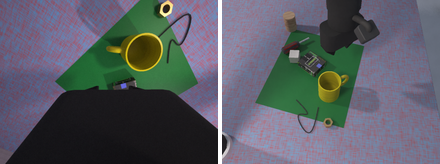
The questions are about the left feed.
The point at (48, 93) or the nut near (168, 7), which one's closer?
the nut near (168, 7)
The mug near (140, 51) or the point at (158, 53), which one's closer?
the point at (158, 53)
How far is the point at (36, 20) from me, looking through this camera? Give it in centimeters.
22.1 centimeters
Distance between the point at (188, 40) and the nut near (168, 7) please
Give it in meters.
0.102 meters
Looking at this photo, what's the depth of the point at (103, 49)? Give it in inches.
9.8 inches
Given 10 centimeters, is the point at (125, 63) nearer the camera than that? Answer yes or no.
no
